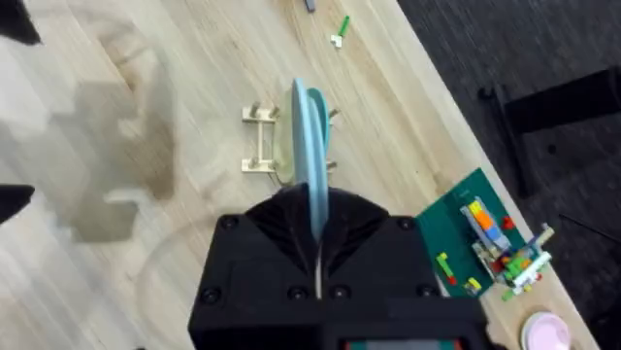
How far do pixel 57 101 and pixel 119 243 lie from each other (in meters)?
0.185

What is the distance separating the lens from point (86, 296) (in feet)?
1.362

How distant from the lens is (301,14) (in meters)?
0.513

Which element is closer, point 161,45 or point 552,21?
point 161,45

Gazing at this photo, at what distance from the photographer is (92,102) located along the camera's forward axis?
0.433 m

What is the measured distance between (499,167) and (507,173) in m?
0.052

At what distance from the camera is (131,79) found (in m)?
0.446

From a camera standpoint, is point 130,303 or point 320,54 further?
point 320,54

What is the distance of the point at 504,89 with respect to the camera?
1.619 metres

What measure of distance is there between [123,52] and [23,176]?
186 mm

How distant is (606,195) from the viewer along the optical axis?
177.9 centimetres

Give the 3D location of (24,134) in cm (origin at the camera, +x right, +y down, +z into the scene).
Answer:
(-33.7, -4.1, 41.2)

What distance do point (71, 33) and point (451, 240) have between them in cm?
58.6

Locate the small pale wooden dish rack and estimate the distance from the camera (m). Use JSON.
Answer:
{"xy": [267, 141], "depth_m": 0.480}

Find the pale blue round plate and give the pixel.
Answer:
[312, 166]

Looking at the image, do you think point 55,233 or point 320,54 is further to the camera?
point 320,54

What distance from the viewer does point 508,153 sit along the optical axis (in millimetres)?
1648

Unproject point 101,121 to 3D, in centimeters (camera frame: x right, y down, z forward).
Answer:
(-26.1, -6.0, 43.4)

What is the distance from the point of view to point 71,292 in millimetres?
412
